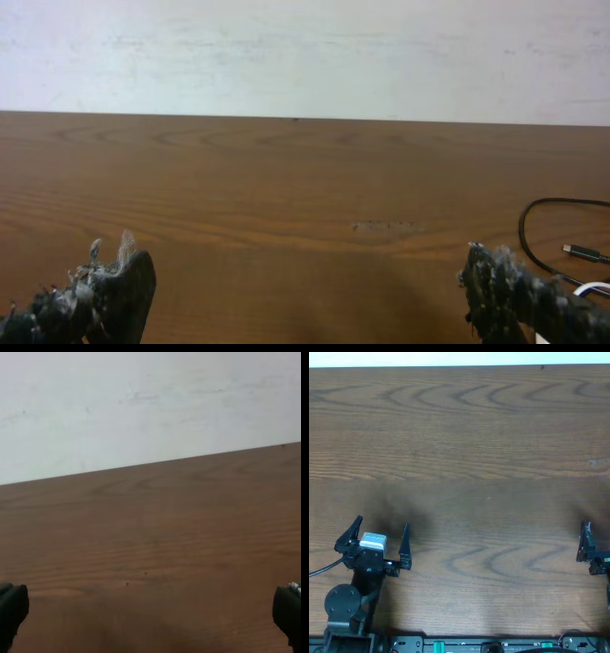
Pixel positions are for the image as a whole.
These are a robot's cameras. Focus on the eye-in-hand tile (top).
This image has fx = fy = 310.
Tell me the distance from the viewpoint to the plug @ (583, 253). (in cm)
Answer: 30.9 centimeters
Need depth of the surface at (523, 102) from the camera. (in cm)
Answer: 55.0 centimeters
Find which of the surface at (609, 165) and the surface at (332, 312) lies farther from the camera.
Answer: the surface at (609, 165)
distance from camera to the surface at (571, 59) in cm?
Answer: 51.2 centimeters
Estimate the distance from the camera to the surface at (264, 226). (in cm)
Answer: 35.1 centimeters
Figure out whether the surface at (298, 129) or the surface at (29, 245) is nearer the camera.
Answer: the surface at (29, 245)
